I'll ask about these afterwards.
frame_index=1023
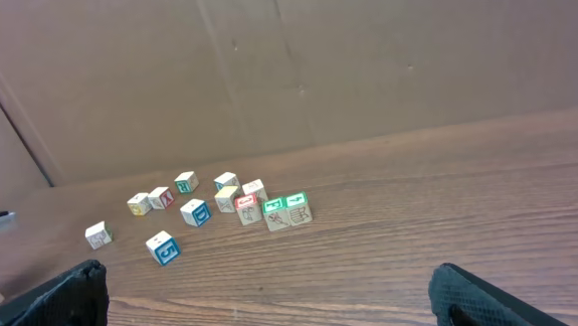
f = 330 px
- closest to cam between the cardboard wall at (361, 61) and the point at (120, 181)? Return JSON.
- {"answer": "cardboard wall at (361, 61)"}
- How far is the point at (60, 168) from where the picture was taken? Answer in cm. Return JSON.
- {"answer_cm": 93.1}
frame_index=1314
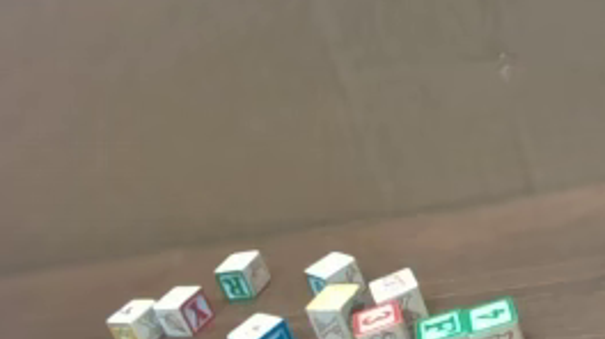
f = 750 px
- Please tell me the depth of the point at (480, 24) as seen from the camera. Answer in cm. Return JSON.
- {"answer_cm": 59.5}
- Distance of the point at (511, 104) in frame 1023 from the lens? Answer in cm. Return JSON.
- {"answer_cm": 53.3}
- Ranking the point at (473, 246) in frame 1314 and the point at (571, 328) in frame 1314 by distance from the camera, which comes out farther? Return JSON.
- {"answer": "point at (473, 246) in frame 1314"}
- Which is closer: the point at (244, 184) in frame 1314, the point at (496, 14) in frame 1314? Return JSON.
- {"answer": "point at (496, 14) in frame 1314"}
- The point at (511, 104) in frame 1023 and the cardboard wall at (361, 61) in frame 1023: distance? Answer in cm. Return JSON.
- {"answer_cm": 24.8}
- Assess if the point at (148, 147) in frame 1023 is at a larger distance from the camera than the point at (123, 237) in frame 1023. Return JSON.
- {"answer": true}
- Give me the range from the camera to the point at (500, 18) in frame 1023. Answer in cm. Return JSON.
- {"answer_cm": 48.3}
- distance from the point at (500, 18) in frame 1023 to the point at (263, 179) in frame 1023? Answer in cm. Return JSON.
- {"answer_cm": 44.1}
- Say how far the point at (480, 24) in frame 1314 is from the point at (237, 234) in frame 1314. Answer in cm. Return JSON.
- {"answer_cm": 35.4}
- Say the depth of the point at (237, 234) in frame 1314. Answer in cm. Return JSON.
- {"answer_cm": 81.1}
